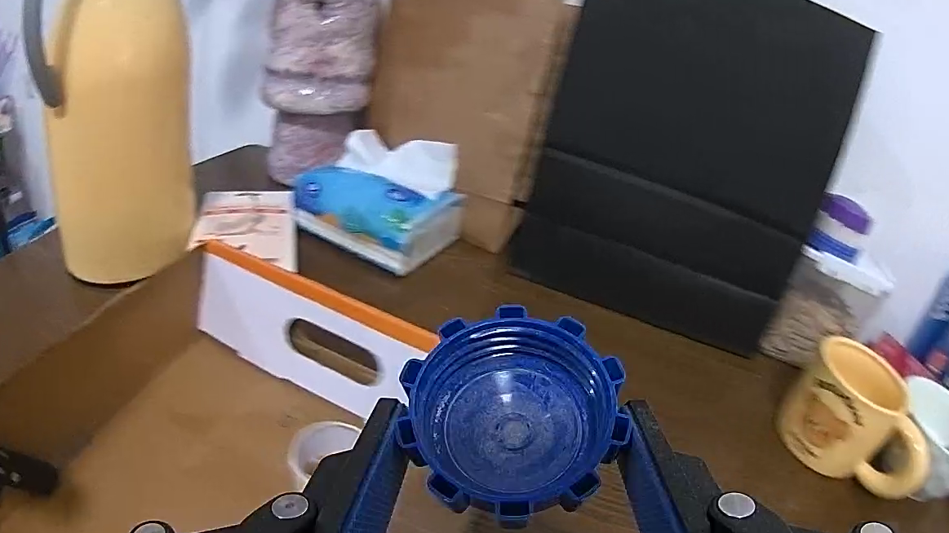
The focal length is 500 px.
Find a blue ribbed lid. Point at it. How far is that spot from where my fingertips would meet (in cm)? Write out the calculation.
Where the fingertips would meet: at (516, 417), depth: about 12.9 cm
Blue ribbed lid: at (513, 418), depth: about 10.5 cm
Ahead = object depth - fingertip depth = 10.5 - 12.9 = -2.4 cm
Right of the fingertips: about -0.1 cm
Down from the fingertips: about -0.7 cm
Straight-line distance = sqrt(ahead^2 + right^2 + down^2) = sqrt((-2.4)^2 + (-0.1)^2 + (-0.7)^2) = 2.5 cm
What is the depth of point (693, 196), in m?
0.394
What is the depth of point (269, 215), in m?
0.418
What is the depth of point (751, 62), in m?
0.337
